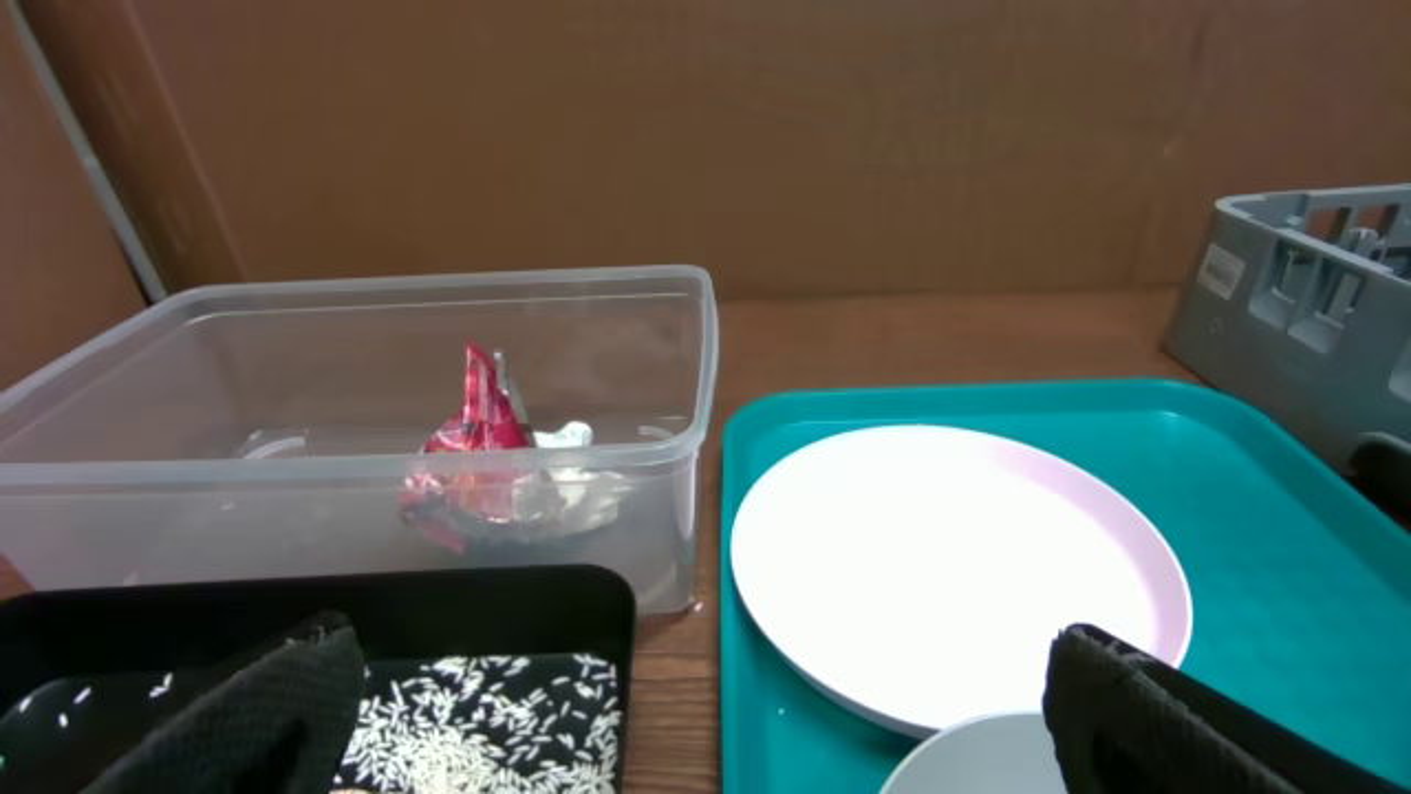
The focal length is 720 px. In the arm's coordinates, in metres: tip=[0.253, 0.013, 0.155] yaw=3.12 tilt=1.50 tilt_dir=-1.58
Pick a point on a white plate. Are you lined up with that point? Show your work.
White plate: at (933, 541)
Spot straight below the gripper: below the image
Error right in the image ≈ 0.101 m
Error up in the image ≈ 0.195 m
Image right, in the arm's axes = (cos(yaw), sin(yaw)) = (cos(3.12), sin(3.12)) = (-1.000, 0.022)
Image up, in the arm's axes = (-sin(yaw), cos(yaw)) = (-0.022, -1.000)
Move = error right × image right + error up × image up = 0.101 × (-1.000, 0.022) + 0.195 × (-0.022, -1.000) = (-0.105, -0.193) m
New position = tip + move = (0.253, 0.013) + (-0.105, -0.193) = (0.148, -0.180) m
Distance to move = √((-0.105)² + (-0.193)²) = 0.220 m
Lined up (within 0.02 m)? 0.220 ≥ 0.02, so no
